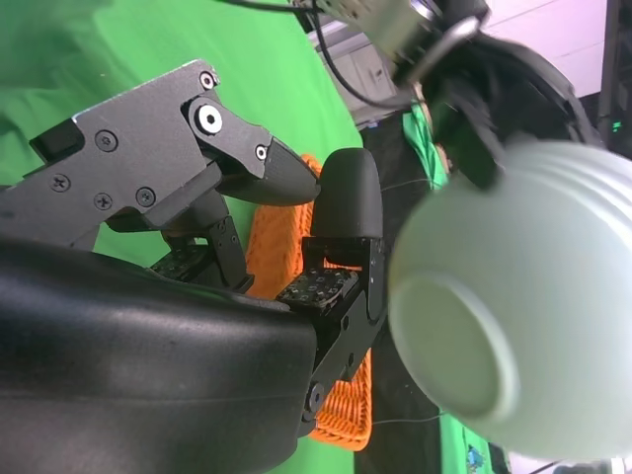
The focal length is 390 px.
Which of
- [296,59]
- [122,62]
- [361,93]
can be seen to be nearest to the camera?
[122,62]

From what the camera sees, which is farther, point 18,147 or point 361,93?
point 361,93

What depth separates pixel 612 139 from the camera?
16.817 feet

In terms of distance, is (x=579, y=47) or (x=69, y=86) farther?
(x=579, y=47)

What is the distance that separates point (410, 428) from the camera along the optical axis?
826 mm

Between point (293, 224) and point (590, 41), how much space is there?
8.985ft

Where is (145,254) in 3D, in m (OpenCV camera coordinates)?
(-0.141, 0.015, 0.308)

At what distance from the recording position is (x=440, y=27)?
0.829 feet

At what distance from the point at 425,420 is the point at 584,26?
2.476 metres

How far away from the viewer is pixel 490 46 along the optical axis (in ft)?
0.829

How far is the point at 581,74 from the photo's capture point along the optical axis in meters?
2.404

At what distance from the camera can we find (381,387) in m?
0.892

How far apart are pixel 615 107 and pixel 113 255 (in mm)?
6306

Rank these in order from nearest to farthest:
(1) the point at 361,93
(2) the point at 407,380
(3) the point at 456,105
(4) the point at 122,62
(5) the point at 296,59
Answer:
(3) the point at 456,105 < (4) the point at 122,62 < (5) the point at 296,59 < (2) the point at 407,380 < (1) the point at 361,93

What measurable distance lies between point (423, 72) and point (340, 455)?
0.466m

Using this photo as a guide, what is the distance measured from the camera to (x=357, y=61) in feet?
7.078

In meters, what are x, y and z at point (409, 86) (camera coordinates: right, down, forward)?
(0.066, -0.112, 0.287)

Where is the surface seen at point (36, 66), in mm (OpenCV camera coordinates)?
(-201, -119, 267)

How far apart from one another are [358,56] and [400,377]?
6.004 ft

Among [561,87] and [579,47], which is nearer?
[561,87]

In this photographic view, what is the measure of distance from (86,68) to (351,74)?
82.76 inches

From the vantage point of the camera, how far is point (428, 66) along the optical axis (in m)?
0.269

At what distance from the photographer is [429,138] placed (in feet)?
4.262
